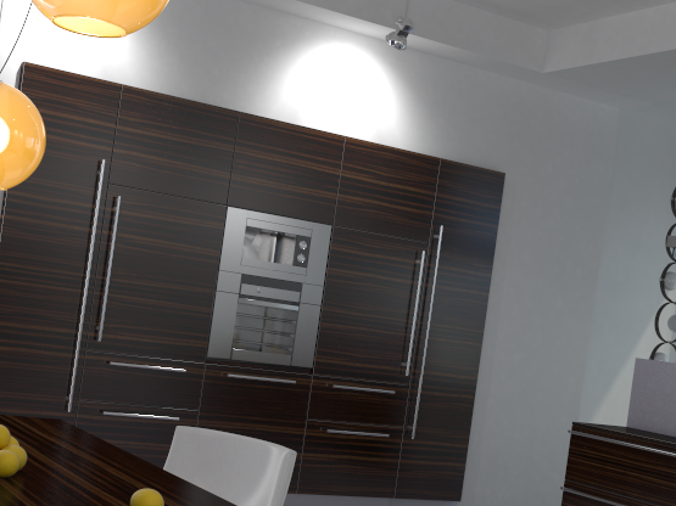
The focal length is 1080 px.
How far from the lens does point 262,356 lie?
693cm

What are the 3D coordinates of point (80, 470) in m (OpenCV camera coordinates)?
(-0.69, 0.59, 2.84)

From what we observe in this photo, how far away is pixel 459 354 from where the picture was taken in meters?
7.81

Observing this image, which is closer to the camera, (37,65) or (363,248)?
(37,65)

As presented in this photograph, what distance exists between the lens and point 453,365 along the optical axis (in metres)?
7.79

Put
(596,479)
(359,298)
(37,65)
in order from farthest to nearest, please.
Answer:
(359,298)
(596,479)
(37,65)

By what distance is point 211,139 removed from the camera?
671cm

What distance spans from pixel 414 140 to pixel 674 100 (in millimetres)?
2990

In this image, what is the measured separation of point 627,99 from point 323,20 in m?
2.58

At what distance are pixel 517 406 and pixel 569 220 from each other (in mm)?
1472

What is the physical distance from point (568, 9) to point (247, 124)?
7.40ft

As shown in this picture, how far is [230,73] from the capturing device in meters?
6.84

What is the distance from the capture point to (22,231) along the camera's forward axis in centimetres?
606

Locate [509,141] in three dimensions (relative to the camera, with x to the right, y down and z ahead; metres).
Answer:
(1.24, -0.81, 8.09)

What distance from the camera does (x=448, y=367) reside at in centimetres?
777

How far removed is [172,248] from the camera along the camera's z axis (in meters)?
6.57

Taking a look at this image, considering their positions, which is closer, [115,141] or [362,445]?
[115,141]

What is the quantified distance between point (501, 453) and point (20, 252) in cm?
396

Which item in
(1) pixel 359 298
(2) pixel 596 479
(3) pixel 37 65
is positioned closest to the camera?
(3) pixel 37 65

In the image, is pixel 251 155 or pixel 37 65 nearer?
pixel 37 65

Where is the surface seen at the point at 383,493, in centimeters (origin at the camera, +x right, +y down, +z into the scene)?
(31, 167, 748)

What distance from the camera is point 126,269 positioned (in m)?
6.41

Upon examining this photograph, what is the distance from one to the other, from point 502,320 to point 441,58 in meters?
1.95
